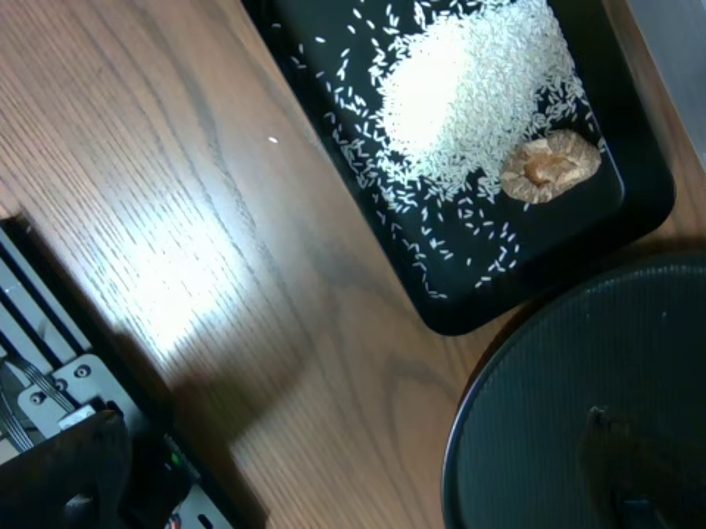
- Depth order question: does the spot at pixel [193, 368] come after the spot at pixel [384, 27] going away from the camera? (yes/no)
- Yes
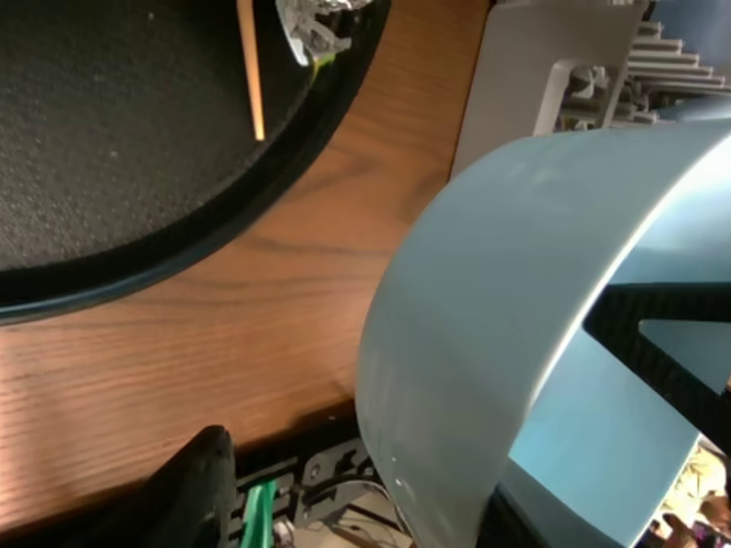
- Depth order question: does the spot at pixel [609, 489] come after the spot at pixel [328, 445] going away from the camera? (yes/no)
- No
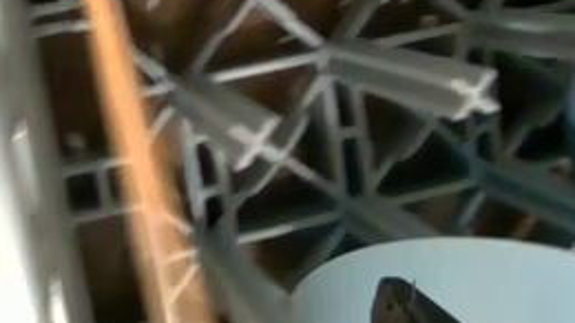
- Depth order question: does the spot at pixel [202, 317] come after the spot at pixel [507, 246] going away from the camera? (yes/no)
- Yes
